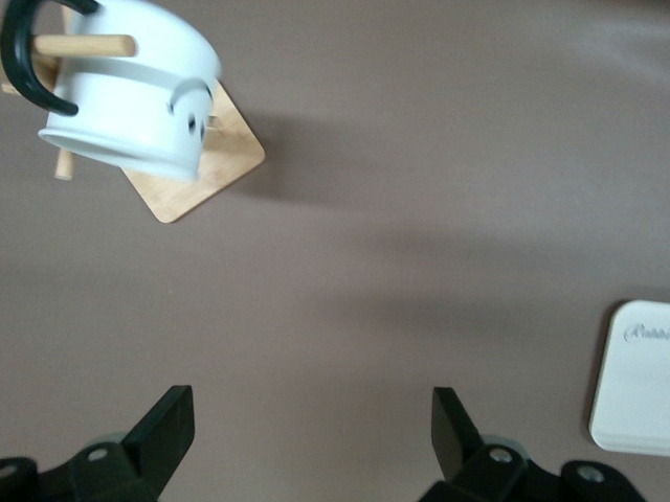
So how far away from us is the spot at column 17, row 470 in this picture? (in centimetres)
9.7 centimetres
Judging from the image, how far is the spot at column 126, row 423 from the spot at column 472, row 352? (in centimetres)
48.6 centimetres
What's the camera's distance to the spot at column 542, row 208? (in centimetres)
54.1 centimetres
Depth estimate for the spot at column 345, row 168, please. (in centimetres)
52.3 centimetres
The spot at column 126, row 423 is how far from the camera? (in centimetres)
55.0 centimetres
